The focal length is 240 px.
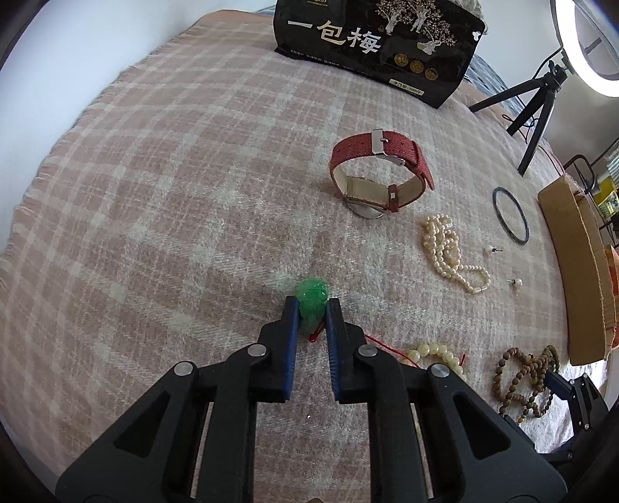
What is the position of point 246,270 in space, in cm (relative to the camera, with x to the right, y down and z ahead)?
(-3.4, 1.4, 12.5)

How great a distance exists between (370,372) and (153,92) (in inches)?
11.29

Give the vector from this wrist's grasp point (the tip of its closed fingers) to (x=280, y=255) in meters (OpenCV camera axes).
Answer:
(-0.016, -0.028, 0.001)

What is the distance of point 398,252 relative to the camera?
0.146m

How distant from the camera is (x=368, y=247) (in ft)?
0.470

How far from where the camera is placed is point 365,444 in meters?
0.098

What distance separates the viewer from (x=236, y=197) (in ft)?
0.458

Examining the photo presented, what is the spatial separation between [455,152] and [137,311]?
302 mm

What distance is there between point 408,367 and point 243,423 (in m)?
0.059

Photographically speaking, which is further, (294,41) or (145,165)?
(294,41)

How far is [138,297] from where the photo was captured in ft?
0.352

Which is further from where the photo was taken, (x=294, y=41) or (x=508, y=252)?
(x=294, y=41)

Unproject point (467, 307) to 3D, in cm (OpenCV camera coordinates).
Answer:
(11.2, 4.5, 13.9)

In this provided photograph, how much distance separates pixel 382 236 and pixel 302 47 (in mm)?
251

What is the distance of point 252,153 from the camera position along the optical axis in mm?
155

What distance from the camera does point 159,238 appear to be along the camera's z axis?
122 millimetres

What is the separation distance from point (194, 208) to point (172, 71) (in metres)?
0.209

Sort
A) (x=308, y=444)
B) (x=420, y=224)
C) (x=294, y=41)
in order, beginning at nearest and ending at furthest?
1. (x=308, y=444)
2. (x=420, y=224)
3. (x=294, y=41)

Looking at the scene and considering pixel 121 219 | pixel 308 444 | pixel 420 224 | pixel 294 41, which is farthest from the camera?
pixel 294 41

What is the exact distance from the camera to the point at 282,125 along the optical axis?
171mm

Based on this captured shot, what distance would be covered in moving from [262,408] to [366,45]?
0.342 m

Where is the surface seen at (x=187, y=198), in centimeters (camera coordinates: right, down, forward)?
(-7.7, -2.8, 13.4)

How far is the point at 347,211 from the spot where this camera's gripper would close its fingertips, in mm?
63

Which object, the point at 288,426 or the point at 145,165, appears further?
the point at 145,165

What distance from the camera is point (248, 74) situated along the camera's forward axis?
19.7 cm

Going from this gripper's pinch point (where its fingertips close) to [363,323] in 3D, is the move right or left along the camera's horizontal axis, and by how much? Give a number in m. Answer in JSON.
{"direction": "right", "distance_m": 0.030}

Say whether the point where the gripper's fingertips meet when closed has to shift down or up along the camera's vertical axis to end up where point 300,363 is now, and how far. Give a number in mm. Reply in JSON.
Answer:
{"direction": "down", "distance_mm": 27}
